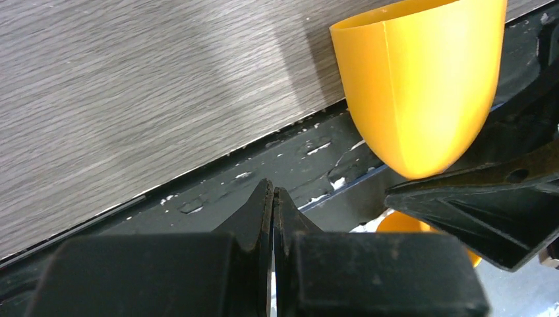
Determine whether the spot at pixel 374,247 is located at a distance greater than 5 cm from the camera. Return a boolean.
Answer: false
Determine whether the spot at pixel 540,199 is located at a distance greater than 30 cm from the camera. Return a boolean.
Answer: false
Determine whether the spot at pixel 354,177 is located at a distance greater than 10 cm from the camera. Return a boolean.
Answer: true
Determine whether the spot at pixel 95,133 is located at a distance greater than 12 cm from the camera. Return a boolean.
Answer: true
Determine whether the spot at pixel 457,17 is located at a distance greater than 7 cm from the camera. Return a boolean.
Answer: true
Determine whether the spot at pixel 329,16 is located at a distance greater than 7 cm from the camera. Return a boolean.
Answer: true
